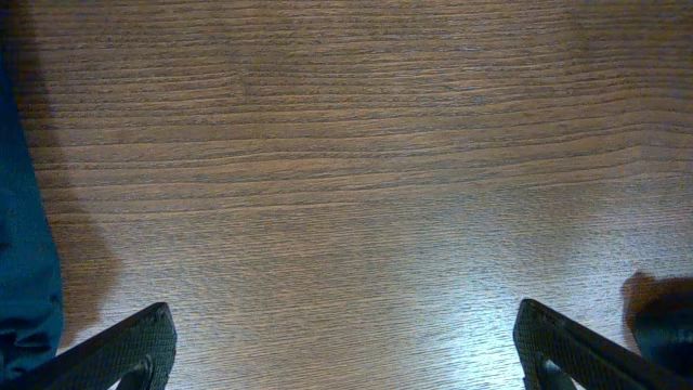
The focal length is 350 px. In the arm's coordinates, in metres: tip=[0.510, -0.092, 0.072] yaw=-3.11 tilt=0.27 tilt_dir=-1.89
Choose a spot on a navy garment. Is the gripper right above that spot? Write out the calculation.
Navy garment: at (29, 264)
Going straight down, the gripper lands at: (330, 231)
Gap right in the picture ≈ -0.127 m
Gap up in the picture ≈ -0.006 m
Picture right, in the arm's axes = (cos(yaw), sin(yaw)) = (cos(-3.11), sin(-3.11)) = (-1.000, -0.032)
Picture up, in the arm's axes = (-sin(yaw), cos(yaw)) = (0.032, -1.000)
Move = gap right × picture right + gap up × picture up = -0.127 × (-1.000, -0.032) + (-0.006) × (0.032, -1.000) = (0.127, 0.010) m
Target = tip + move = (0.510, -0.092) + (0.127, 0.010) = (0.637, -0.082) m
Distance to move = √(0.127² + 0.010²) = 0.127 m
Lined up (within 0.02 m)? 0.127 ≥ 0.02, so no
